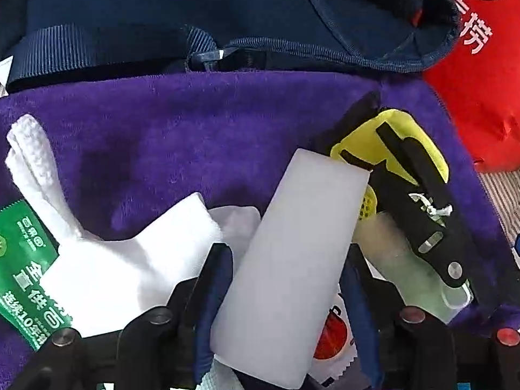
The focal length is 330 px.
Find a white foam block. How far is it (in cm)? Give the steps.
Position in the image: (290, 263)
Endpoints: (245, 253), (338, 283)
Size in the image = √((338 − 245)² + (283 − 253)²) = 98 px
Physical size ≈ 3.3 cm
Depth = focal length × physical size ÷ size in the image = 330 × 3.3 ÷ 98 = 11.1 cm
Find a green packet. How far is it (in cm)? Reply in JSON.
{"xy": [16, 269], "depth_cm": 11.3}
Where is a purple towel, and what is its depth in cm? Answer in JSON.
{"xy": [161, 139], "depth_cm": 19.9}
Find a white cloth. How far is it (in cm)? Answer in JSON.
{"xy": [118, 263], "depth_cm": 11.0}
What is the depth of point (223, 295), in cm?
10.2
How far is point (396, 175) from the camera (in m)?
0.21
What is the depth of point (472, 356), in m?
0.07
